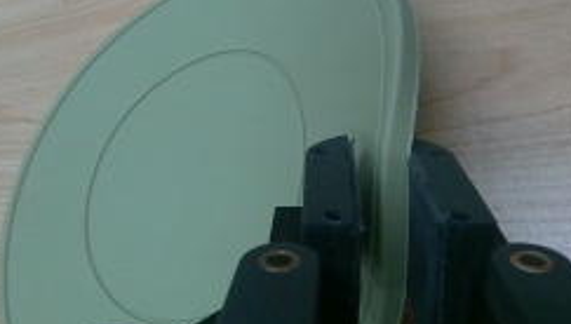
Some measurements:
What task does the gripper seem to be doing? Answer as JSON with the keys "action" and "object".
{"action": "grasping by the rim, to pick up or put down", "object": "pale green plate"}
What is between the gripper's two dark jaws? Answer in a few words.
the rim of a pale green plate
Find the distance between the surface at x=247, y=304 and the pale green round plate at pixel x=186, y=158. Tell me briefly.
Just about 9.7 cm.
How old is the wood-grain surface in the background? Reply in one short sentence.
I can't tell its age from the photo.
